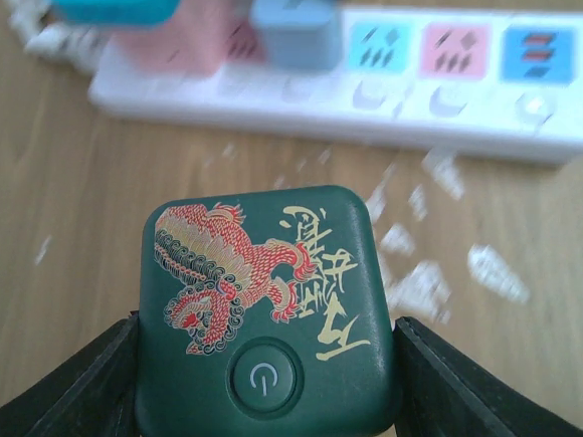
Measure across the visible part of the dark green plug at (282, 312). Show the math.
Physical size ≈ 5.4 cm
Endpoints: (140, 312), (387, 312)
Size in the image = 387 - 140 = 247 px
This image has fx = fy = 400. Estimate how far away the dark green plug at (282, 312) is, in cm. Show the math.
Depth = focal length × physical size / size in the image = 400 × 5.4 / 247 = 8.7 cm
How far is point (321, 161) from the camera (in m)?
0.25
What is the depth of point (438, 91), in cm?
21.6
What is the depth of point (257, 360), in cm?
7.8
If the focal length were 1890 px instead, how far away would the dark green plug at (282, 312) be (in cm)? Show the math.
Depth = focal length × physical size / size in the image = 1890 × 5.4 / 247 = 41.3 cm
